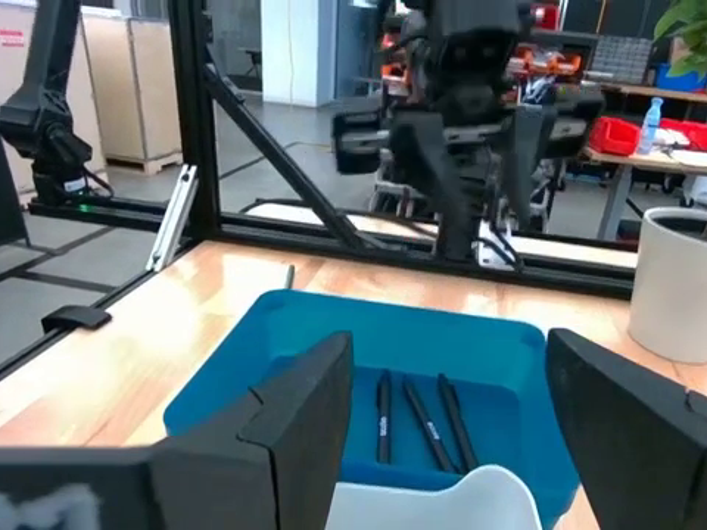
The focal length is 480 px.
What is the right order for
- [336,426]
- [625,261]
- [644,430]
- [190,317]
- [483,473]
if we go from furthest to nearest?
[625,261], [190,317], [483,473], [336,426], [644,430]

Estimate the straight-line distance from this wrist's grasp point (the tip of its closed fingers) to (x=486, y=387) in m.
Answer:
0.345

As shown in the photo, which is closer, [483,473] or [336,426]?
[336,426]

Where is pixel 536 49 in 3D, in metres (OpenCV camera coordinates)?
(0.784, -0.922, 1.955)

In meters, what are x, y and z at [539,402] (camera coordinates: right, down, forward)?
(0.146, 0.108, 0.359)

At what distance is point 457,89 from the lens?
30.6 cm

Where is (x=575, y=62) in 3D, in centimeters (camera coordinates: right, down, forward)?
(96.2, -87.9, 196.7)

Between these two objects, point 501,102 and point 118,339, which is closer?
point 501,102

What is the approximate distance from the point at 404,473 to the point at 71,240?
2979 mm

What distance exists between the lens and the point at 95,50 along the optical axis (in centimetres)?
352.1

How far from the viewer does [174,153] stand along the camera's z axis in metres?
4.039

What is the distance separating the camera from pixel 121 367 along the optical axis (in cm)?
44.1

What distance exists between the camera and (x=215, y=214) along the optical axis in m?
0.699

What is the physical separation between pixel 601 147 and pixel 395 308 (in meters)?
1.980

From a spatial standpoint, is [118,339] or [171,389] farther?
[118,339]

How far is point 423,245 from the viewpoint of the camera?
68.6 cm

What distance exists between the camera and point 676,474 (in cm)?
5.8

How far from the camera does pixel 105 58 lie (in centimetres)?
353.6

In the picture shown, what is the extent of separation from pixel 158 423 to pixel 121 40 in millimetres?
3799

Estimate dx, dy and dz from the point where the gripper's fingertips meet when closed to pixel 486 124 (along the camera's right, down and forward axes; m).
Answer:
(0.068, -0.113, 0.204)

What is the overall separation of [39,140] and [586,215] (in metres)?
3.290

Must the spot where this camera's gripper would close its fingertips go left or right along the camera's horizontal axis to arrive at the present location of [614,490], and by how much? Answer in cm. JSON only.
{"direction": "right", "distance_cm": 2.0}

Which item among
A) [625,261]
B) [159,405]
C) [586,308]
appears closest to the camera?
[159,405]

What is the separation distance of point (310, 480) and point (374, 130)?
274 millimetres

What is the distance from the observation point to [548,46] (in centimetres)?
195.2

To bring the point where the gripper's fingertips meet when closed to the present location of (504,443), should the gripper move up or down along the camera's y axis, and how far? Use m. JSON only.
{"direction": "down", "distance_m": 0.122}

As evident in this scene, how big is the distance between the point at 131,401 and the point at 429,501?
265 millimetres
